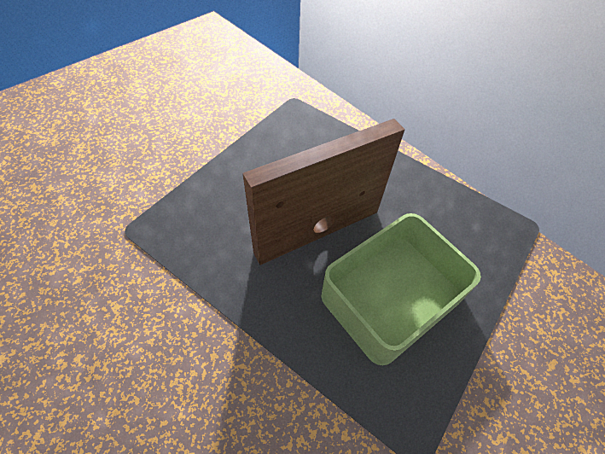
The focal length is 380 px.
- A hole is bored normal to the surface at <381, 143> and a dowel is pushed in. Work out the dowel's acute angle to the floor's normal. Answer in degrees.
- approximately 89°
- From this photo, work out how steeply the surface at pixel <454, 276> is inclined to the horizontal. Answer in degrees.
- approximately 90°
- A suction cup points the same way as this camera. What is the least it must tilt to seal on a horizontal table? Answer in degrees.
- approximately 34°
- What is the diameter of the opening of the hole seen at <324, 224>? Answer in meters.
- approximately 0.031 meters
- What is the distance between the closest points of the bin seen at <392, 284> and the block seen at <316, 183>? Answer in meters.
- approximately 0.047 meters
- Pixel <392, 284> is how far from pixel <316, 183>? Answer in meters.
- approximately 0.166 meters
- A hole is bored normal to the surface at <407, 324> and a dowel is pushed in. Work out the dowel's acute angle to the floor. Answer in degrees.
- approximately 90°
